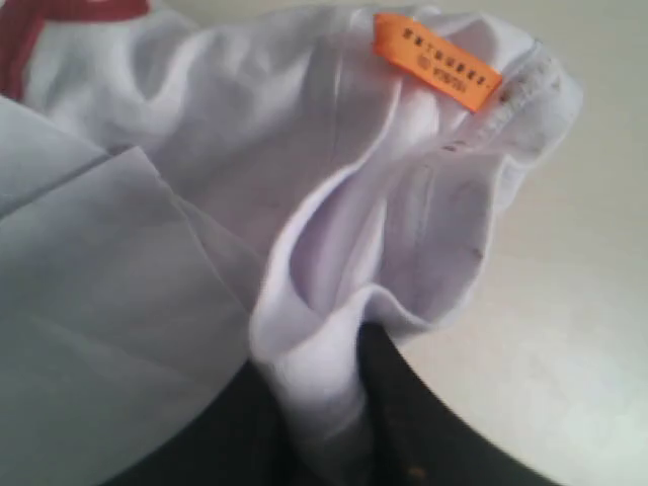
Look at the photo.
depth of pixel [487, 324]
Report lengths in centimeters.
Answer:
About 23.9 cm from the camera.
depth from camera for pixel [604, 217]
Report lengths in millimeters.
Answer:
Roughly 281 mm.
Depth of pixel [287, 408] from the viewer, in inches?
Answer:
It's 3.4 in away.
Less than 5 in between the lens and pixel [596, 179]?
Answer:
nope
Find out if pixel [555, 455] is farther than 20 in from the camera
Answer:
nope
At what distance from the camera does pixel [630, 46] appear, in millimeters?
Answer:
Maybe 317 mm.
